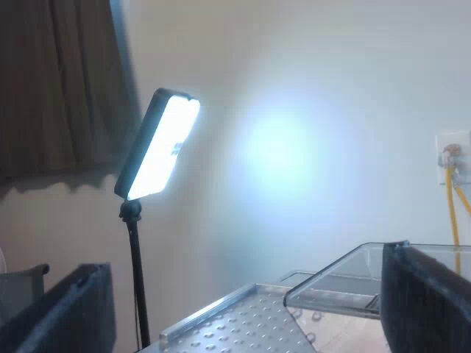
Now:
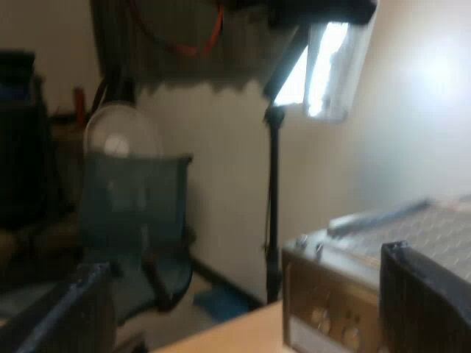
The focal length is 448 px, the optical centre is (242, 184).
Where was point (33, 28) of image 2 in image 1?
out of view
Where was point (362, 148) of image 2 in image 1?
[221, 228]
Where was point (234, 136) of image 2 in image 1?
[96, 232]
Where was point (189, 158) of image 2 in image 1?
[45, 268]
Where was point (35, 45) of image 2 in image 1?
out of view
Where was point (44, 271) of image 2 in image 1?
out of view
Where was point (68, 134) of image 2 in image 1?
out of view
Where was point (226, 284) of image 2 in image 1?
out of view
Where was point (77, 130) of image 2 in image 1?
out of view
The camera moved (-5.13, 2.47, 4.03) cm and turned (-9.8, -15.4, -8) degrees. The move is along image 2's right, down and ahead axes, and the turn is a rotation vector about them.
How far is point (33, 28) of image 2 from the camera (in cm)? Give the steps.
Same point in image 1: out of view, so can't triangulate
Estimated depth ≈ 276.2 cm
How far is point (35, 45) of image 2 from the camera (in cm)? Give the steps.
Same point in image 1: out of view, so can't triangulate
Estimated depth ≈ 278.5 cm
